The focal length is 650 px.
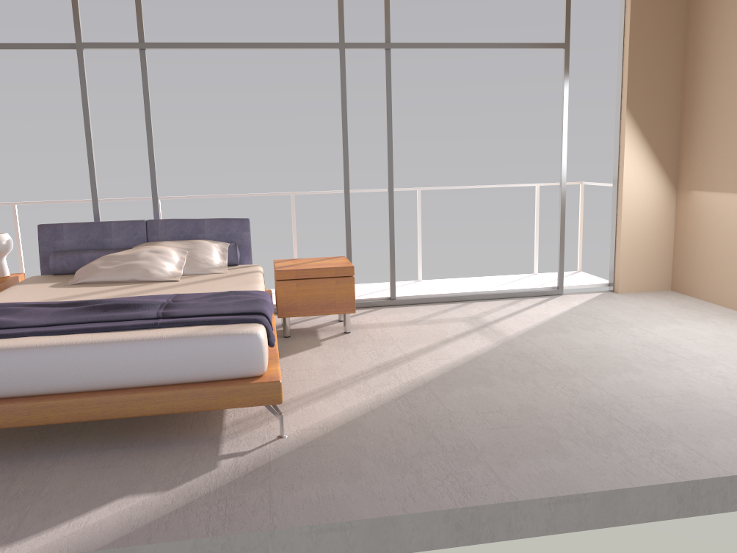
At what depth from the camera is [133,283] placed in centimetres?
471

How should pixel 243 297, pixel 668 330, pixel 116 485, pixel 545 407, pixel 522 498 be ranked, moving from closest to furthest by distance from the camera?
pixel 522 498, pixel 116 485, pixel 545 407, pixel 243 297, pixel 668 330

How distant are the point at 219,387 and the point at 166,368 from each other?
28 cm

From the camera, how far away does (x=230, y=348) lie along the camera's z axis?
329cm

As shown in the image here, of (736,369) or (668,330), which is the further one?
(668,330)

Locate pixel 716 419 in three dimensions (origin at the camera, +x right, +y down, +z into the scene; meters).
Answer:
(1.84, 0.76, 3.44)

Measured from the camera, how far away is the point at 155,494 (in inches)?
111

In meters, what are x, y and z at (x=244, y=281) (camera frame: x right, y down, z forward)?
(-0.88, 0.04, 4.65)

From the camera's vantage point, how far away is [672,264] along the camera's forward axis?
21.6 feet

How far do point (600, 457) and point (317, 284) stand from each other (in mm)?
2717

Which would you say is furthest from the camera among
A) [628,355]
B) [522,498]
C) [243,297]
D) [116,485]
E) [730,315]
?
[730,315]

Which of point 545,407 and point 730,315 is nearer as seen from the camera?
point 545,407

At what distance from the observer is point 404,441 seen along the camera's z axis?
329 centimetres

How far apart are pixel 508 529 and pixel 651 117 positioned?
16.1 ft

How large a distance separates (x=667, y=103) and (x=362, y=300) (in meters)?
3.50

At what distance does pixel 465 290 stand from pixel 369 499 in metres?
4.00

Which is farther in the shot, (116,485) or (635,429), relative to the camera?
(635,429)

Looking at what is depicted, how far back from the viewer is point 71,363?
3.17 m

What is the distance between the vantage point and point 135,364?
10.6 ft

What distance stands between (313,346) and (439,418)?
5.49 feet

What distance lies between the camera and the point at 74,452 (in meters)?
3.27

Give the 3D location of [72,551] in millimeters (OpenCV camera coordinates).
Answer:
(-1103, 1025, 2428)

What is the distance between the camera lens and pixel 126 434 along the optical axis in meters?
3.47
